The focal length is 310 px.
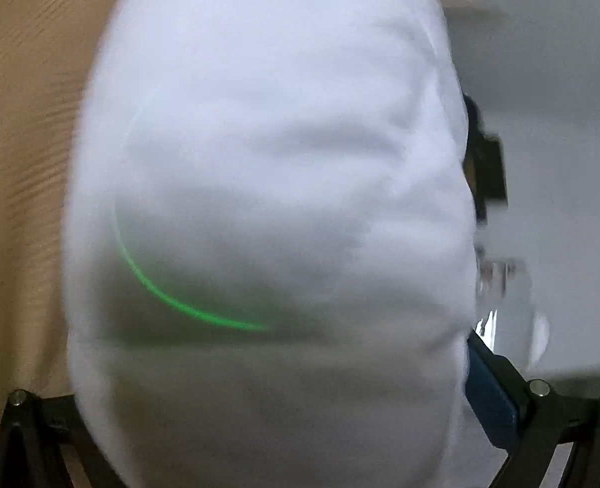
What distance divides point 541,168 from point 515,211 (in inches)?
14.49

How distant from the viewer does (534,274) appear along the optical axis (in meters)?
1.752

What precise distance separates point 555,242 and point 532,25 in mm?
1496

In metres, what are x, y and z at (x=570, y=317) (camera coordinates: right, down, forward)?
(2.066, 0.605, 1.613)

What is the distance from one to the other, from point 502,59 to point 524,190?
95.9cm

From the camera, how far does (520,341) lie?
1.878 metres

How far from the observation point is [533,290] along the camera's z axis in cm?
177.6

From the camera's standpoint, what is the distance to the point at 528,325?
1.829 meters

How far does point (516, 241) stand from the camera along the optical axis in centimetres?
178.9

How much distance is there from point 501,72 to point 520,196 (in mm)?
901

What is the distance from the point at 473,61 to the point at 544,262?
1494mm

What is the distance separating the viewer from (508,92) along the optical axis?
1339mm

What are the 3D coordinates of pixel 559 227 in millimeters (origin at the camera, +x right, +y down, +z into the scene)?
(1834, -94, 1585)

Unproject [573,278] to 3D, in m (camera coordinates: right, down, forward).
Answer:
(2.014, 0.292, 1.575)

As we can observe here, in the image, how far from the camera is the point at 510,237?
5.930ft

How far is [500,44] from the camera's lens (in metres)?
1.032

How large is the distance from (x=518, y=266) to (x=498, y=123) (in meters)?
1.043

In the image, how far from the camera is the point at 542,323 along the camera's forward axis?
1.771m
